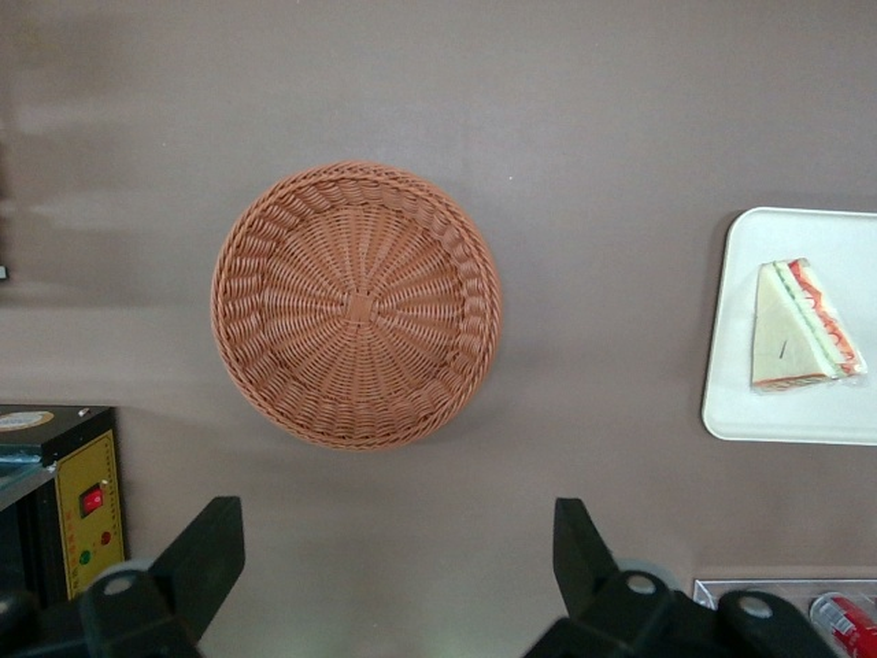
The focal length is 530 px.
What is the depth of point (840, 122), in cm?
56.2
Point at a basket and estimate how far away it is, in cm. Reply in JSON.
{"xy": [358, 314], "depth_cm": 57.8}
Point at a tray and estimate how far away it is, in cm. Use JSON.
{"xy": [836, 411], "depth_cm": 61.9}
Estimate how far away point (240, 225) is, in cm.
51.8
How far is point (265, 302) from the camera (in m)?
0.575
